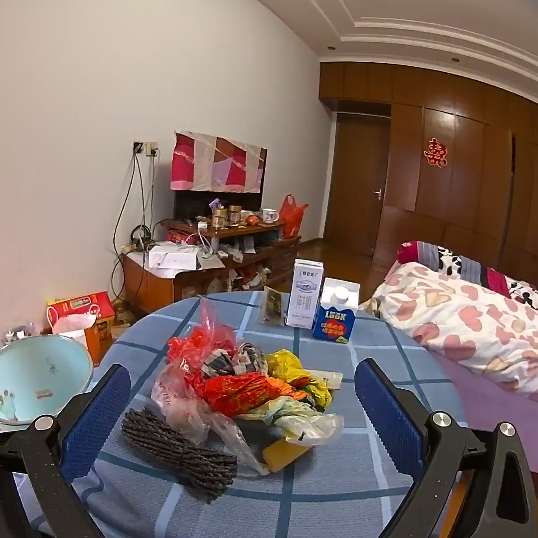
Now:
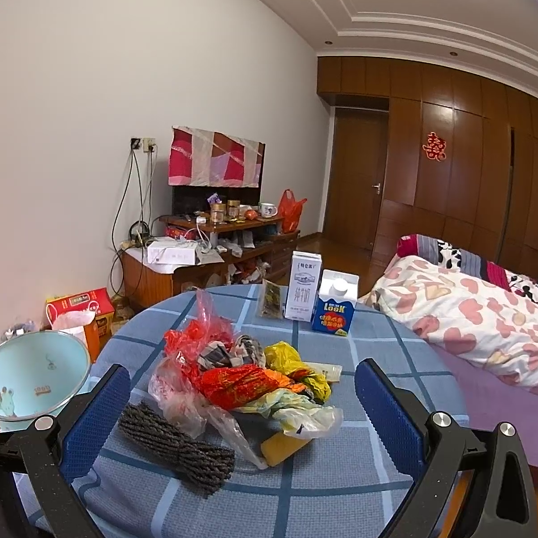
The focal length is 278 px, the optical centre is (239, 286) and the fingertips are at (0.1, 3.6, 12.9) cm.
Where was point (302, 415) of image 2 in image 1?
[303, 422]
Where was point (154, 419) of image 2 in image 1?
[157, 425]
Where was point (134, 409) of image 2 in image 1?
[137, 415]
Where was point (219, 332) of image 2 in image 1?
[223, 340]
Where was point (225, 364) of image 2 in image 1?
[229, 372]
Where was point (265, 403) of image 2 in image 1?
[268, 410]
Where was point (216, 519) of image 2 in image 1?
[218, 523]
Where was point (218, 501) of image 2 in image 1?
[221, 506]
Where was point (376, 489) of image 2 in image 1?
[375, 495]
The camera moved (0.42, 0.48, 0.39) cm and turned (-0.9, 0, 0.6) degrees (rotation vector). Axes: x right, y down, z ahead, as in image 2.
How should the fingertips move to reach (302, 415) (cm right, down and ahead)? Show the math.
Same point in image 1: (303, 422)
Lens distortion: too large to triangulate
Estimated depth ≈ 23.9 cm
Right of the camera ≈ 6.0 cm
Down from the camera ≈ 12.2 cm
From the fingertips = (right, down, depth) - fingertips = (6.0, 12.2, 23.9) - (0.1, 3.6, 12.9) = (5.9, 8.6, 11.0) cm
Is that point where the fingertips would close? no
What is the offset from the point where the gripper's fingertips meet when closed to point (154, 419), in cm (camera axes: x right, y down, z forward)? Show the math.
Same point in image 1: (157, 425)
Lens distortion: too large to triangulate
Estimated depth ≈ 25.7 cm
Right of the camera ≈ -8.9 cm
Down from the camera ≈ 13.8 cm
From the fingertips = (right, down, depth) - fingertips = (-8.9, 13.8, 25.7) - (0.1, 3.6, 12.9) = (-9.0, 10.2, 12.8) cm
Is that point where the fingertips would close? no
